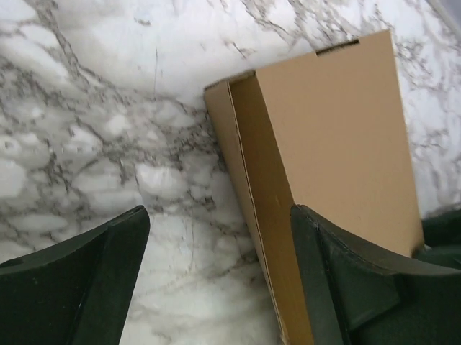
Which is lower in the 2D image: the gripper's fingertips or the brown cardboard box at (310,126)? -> the gripper's fingertips
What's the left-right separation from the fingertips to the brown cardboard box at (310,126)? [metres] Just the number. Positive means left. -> -0.061
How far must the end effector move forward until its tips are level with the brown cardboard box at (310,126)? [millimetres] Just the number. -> 71
